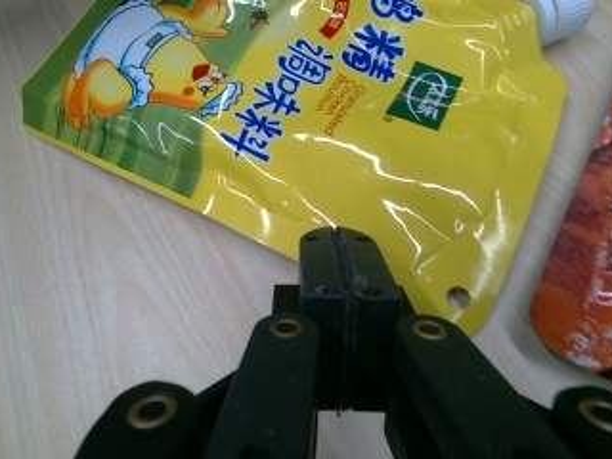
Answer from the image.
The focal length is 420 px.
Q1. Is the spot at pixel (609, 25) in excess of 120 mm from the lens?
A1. Yes.

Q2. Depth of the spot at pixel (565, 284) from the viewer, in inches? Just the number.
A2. 4.9

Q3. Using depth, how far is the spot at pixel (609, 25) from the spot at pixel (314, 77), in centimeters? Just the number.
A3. 12.5

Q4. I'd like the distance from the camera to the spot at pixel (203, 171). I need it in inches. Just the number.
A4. 5.8

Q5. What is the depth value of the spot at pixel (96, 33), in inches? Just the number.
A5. 6.6

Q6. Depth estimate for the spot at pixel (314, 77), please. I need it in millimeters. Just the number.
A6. 151

